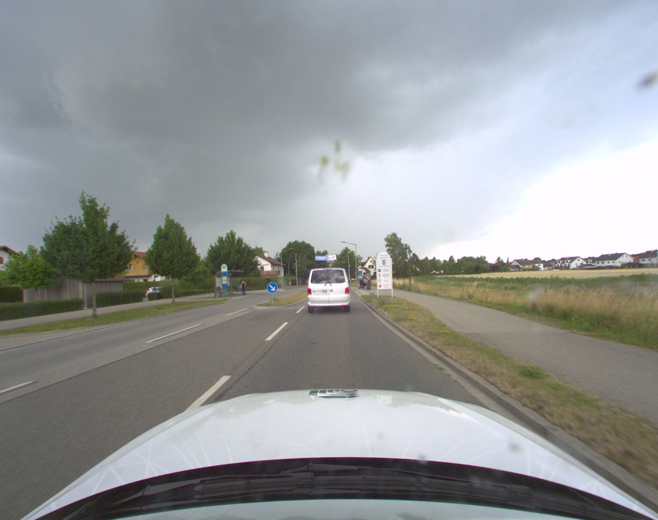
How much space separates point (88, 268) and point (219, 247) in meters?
17.3

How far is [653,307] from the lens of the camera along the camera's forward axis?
6.42m

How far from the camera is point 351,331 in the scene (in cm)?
835

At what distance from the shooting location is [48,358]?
6466mm

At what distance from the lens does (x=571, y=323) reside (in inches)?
316

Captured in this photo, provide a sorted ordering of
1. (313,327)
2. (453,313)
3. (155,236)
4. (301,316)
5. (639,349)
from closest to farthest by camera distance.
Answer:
(639,349) → (313,327) → (453,313) → (301,316) → (155,236)

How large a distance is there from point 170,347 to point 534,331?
8.99 meters

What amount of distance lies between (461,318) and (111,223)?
18.7 metres

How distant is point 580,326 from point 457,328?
3095mm

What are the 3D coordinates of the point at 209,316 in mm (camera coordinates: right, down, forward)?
(-5419, 2516, 13346)

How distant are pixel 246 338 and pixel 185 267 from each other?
17541mm

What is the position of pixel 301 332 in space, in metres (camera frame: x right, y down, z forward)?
(-0.78, 2.03, 8.28)

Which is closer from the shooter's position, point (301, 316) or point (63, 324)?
point (301, 316)

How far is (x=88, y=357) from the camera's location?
20.5ft

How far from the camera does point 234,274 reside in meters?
32.6

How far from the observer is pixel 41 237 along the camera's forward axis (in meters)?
14.4

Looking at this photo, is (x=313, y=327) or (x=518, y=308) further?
(x=518, y=308)

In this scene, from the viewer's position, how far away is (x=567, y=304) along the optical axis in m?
8.96

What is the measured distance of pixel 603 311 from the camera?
7.44 m

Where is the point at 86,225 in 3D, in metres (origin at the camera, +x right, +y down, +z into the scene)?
(-12.56, -1.71, 15.53)

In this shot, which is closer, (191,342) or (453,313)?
(191,342)

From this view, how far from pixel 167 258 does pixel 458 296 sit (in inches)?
786

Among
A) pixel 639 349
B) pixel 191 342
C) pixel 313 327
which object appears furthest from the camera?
pixel 313 327
